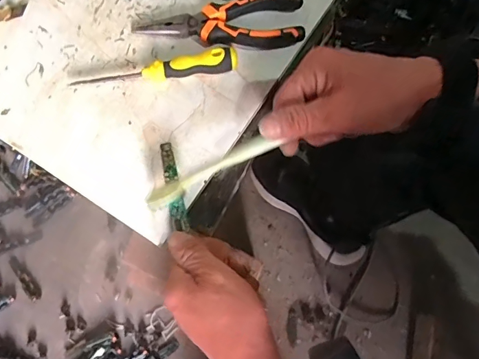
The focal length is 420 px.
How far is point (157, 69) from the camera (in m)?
0.371
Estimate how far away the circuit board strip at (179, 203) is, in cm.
35.6
